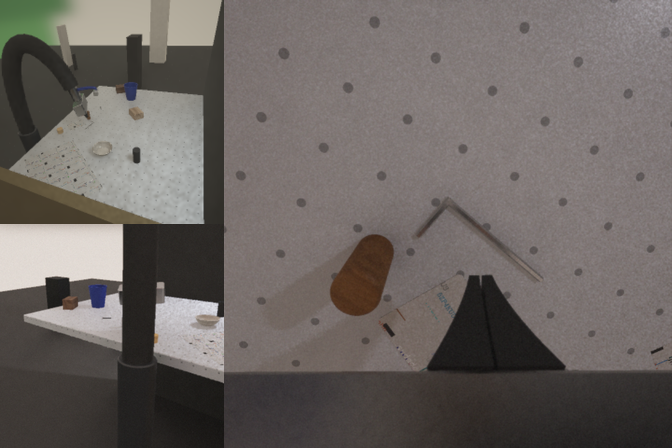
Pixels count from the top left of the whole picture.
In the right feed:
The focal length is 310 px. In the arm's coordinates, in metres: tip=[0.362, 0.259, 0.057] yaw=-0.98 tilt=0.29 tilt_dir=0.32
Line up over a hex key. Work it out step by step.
Hex key: at (481, 230)
Where the gripper would land: (466, 249)
Offset right in the image ~ 0.006 m
Offset up in the image ~ 0.011 m
Image right, in the arm's axes = (cos(yaw), sin(yaw)) = (cos(-0.98), sin(-0.98)) = (0.557, -0.830)
Image up, in the arm's axes = (-sin(yaw), cos(yaw)) = (0.830, 0.557)
Move = offset right * image right + offset up * image up = 0.006 * (0.557, -0.830) + 0.011 * (0.830, 0.557) = (0.012, 0.001) m
Goal = tip + move = (0.362, 0.259) + (0.012, 0.001) = (0.374, 0.260) m
Distance to move = sqrt(0.012**2 + 0.001**2) = 0.012 m
Lined up to begin with (within 0.02 m)? 0.012 < 0.02, so yes
